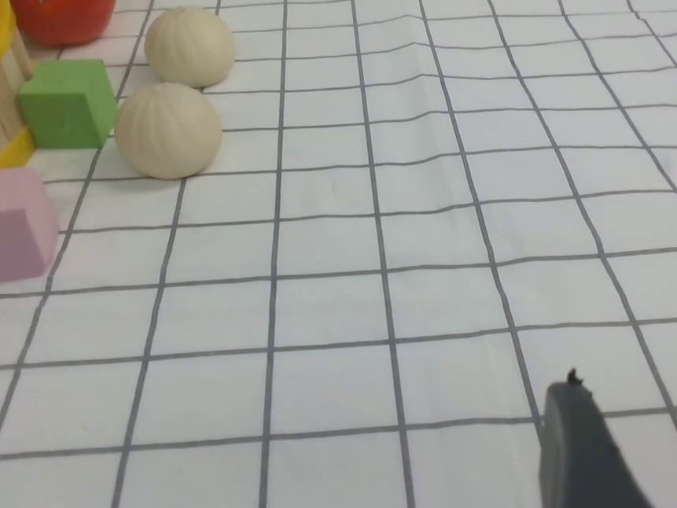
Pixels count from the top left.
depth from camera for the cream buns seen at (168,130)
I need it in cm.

34.9 centimeters

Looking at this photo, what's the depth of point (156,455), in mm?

246 millimeters

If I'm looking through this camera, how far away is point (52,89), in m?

0.373 meters

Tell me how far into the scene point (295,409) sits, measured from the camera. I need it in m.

0.256 meters

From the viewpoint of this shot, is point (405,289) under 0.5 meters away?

Yes

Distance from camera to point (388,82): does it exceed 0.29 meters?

Yes

